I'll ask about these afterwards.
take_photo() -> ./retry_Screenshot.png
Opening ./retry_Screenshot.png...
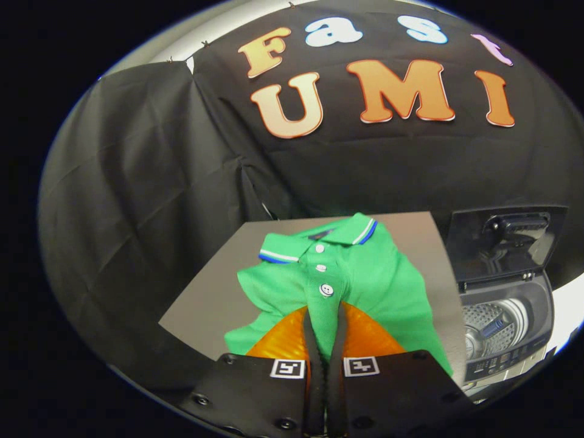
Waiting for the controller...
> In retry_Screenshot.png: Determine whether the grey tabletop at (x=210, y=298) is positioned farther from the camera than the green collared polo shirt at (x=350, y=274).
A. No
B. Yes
B
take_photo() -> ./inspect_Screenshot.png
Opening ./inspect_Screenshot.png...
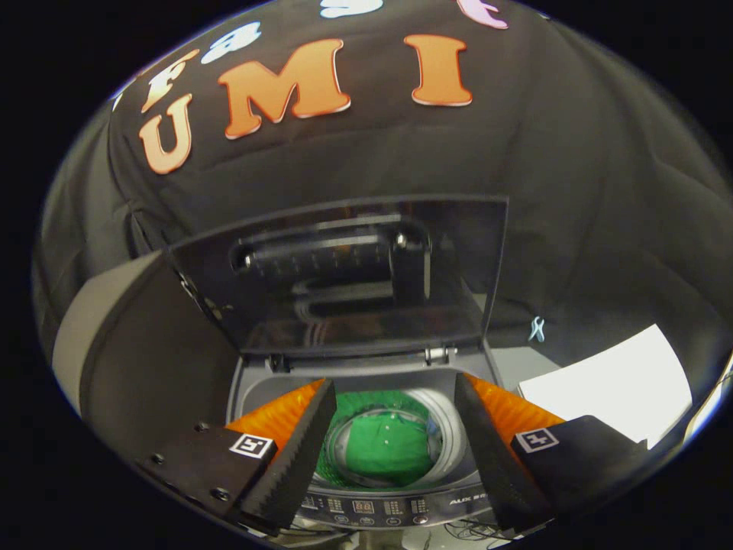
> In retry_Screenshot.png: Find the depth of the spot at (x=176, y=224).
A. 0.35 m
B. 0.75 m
B
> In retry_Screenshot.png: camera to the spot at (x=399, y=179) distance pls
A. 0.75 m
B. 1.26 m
A
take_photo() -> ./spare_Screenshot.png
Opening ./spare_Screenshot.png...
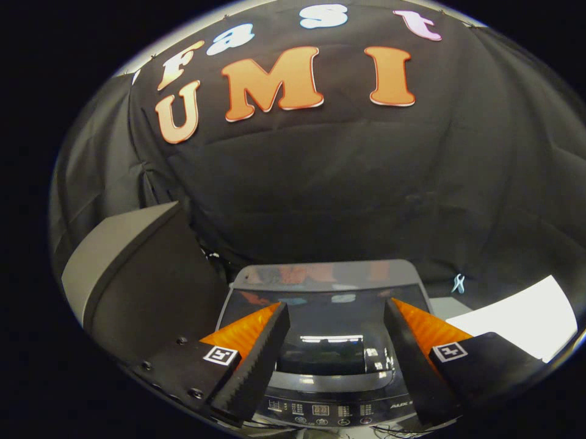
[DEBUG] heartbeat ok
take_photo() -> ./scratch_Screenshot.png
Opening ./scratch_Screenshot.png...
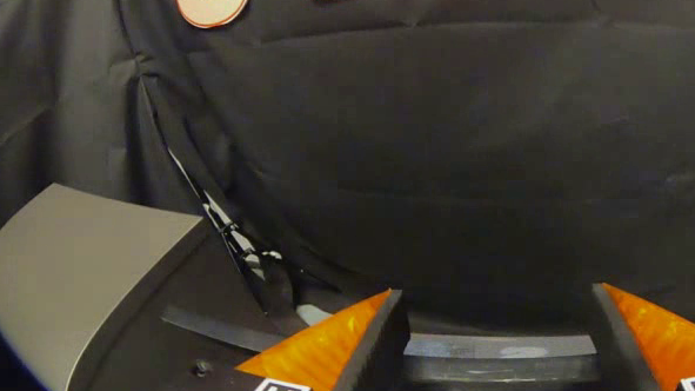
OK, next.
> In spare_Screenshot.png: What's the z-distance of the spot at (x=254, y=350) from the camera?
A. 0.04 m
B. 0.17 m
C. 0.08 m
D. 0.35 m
C
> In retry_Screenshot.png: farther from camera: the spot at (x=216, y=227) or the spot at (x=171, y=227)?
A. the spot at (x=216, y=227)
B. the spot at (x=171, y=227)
A
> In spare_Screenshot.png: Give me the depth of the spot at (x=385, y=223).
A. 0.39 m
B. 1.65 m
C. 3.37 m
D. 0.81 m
D
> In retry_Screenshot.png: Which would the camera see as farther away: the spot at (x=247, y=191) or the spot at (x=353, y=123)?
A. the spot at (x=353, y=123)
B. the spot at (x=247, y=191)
B
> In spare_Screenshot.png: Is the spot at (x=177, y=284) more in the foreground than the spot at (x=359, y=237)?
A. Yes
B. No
A
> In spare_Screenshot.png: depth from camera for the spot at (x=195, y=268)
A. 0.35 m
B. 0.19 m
A
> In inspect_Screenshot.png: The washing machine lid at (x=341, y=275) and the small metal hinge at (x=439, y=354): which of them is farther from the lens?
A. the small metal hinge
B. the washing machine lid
A
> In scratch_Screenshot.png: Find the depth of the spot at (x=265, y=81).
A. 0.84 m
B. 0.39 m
A
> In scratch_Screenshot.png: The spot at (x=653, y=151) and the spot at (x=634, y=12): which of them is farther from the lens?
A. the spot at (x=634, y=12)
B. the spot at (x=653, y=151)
B
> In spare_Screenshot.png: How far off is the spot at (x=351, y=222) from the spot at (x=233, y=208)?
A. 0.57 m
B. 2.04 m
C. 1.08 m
A
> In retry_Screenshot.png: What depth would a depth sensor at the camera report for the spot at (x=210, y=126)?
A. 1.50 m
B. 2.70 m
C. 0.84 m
C
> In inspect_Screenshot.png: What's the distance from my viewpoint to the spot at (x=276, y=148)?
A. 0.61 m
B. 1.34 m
A
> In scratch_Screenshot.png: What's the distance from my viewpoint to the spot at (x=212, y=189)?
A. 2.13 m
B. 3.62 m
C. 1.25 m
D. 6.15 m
C
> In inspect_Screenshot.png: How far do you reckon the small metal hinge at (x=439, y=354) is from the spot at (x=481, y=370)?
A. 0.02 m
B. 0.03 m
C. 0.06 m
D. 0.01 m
C
